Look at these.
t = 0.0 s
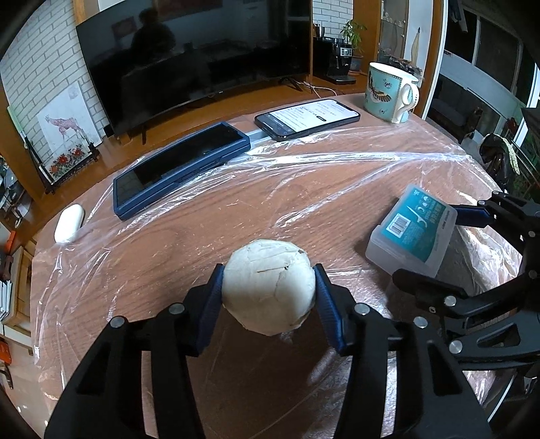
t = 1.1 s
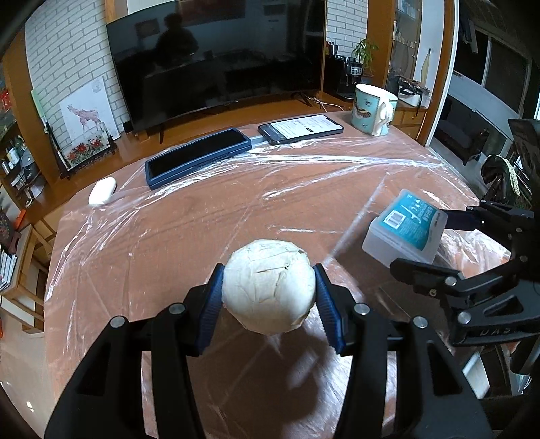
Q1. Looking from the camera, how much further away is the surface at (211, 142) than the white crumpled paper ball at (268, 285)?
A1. 18.4 cm

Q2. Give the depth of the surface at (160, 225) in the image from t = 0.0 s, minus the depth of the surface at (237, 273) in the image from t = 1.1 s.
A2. 6.1 cm

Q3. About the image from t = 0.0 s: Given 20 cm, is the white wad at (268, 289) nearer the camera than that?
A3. Yes

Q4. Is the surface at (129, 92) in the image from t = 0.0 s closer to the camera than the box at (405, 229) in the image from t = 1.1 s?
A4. No

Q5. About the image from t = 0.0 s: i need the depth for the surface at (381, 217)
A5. 15.6 cm

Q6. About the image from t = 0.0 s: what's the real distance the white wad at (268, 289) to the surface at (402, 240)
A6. 9.1 cm

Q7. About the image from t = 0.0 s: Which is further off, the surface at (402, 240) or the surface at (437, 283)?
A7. The surface at (402, 240)

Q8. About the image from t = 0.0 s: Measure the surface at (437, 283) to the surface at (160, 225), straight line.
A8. 20.7 cm

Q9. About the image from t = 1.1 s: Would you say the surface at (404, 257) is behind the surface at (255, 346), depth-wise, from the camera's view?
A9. No

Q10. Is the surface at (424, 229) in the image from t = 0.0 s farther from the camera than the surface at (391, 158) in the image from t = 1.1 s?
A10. No

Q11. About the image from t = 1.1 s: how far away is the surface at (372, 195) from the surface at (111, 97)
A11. 159.9 cm

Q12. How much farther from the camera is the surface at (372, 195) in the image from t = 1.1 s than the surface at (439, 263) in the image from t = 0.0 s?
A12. 13.1 cm

